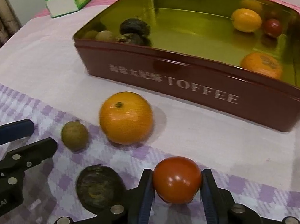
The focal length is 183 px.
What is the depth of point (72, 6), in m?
0.30
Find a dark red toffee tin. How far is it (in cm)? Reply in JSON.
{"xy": [266, 104], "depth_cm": 12.5}
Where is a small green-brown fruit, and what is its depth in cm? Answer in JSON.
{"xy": [74, 135], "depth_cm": 13.0}
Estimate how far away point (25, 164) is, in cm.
10.2
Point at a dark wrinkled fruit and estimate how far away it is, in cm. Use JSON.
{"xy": [98, 187], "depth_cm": 10.6}
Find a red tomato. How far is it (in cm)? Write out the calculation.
Pixel: (177, 180)
Edge pixels: (153, 180), (201, 180)
Size in the image = 201 − 153 = 48 px
Physical size ≈ 2.9 cm
Depth = focal length × physical size ÷ size in the image = 183 × 2.9 ÷ 48 = 11.1 cm
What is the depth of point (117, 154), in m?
0.14
